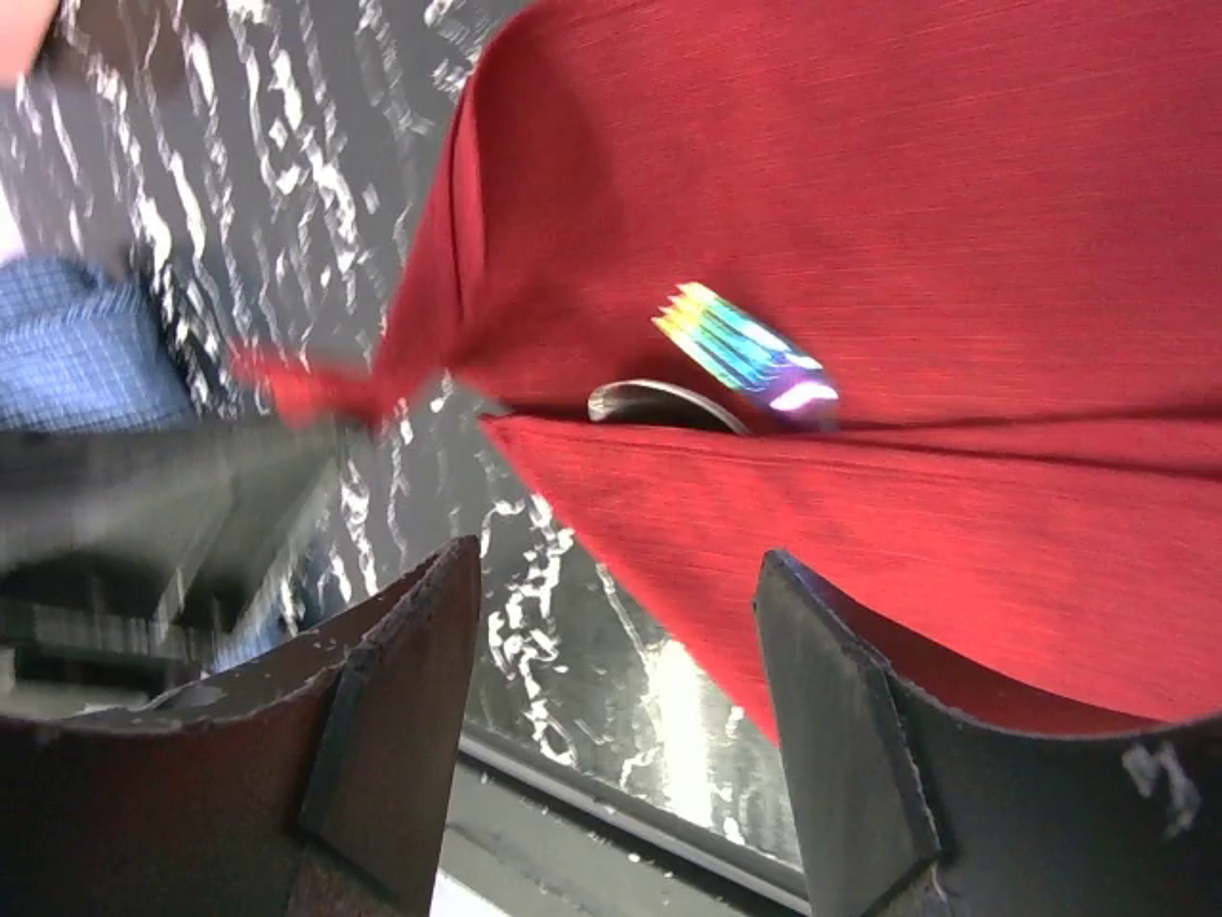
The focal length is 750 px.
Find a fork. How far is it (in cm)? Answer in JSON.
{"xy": [739, 352], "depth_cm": 24.1}
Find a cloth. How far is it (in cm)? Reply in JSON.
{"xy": [961, 199], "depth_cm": 19.2}
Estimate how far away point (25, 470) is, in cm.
18.9
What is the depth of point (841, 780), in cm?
9.2
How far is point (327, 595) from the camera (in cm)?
49.4
